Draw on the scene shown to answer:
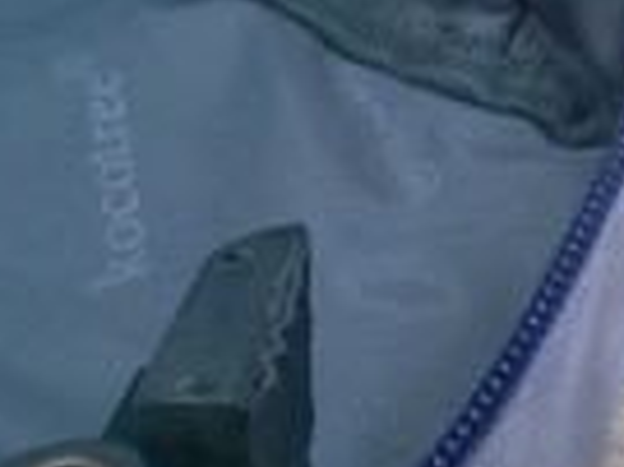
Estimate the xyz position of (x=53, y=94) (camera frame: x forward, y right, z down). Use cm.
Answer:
(16.9, -4.1, -2.2)

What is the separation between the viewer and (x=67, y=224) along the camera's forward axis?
0.478 ft

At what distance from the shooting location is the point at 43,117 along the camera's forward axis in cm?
16.6

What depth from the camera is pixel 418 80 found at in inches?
6.06

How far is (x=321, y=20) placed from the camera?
164 millimetres

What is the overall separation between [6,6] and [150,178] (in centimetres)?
5.3

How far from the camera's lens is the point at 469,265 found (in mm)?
129

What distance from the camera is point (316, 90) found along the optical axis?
0.524 ft

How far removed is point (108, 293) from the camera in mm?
134

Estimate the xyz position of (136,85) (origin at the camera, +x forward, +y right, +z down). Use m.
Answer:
(0.166, -0.028, -0.024)

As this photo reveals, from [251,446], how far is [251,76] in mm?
100

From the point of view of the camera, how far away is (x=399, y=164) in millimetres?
145

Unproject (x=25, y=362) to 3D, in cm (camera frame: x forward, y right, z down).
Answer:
(12.5, -3.4, 1.6)

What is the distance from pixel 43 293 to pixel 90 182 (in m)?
0.023

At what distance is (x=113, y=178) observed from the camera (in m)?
0.152

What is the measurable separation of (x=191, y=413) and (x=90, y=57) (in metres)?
0.112
